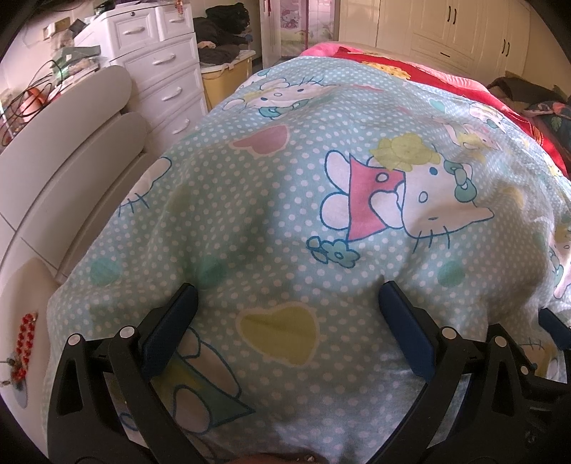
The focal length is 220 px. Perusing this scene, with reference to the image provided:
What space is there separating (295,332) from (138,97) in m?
0.881

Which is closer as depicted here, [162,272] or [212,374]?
[212,374]

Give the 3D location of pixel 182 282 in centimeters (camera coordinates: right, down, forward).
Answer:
(-4.9, 2.6, 9.3)

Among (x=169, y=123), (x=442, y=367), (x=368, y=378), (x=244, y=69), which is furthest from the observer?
(x=244, y=69)

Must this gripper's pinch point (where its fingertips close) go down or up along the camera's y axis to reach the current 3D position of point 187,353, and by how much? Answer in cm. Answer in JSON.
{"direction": "down", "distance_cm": 1.9}

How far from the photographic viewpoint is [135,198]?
0.118 m

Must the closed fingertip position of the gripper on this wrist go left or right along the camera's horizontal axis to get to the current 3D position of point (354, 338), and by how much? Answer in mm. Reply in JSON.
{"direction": "right", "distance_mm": 28}

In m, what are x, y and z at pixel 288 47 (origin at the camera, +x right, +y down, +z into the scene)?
(0.037, -1.960, 1.809)

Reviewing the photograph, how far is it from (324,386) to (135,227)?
129 mm

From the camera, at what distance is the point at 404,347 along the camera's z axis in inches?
2.62

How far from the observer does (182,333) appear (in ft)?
0.253

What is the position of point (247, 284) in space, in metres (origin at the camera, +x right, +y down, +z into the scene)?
(-0.017, 0.025, 0.094)

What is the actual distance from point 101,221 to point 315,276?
790mm

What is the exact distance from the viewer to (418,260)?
94mm

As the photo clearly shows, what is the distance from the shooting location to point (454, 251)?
8.8 centimetres

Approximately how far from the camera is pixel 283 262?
3.87 inches

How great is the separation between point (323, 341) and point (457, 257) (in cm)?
7.9

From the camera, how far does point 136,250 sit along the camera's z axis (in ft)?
0.343

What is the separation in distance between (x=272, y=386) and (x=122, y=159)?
0.820 metres

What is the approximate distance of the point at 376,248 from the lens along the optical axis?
10.1 cm

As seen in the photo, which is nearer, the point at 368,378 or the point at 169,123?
the point at 368,378

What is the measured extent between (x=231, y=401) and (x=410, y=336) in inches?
2.86

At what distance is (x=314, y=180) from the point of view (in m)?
0.110

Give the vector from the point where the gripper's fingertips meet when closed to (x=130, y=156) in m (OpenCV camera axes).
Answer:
(-0.554, -0.287, 0.482)

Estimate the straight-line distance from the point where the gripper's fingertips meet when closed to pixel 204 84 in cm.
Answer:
102.7

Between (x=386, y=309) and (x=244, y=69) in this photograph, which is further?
(x=244, y=69)

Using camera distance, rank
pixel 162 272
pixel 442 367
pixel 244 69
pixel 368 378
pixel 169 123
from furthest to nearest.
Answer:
pixel 244 69
pixel 169 123
pixel 162 272
pixel 368 378
pixel 442 367
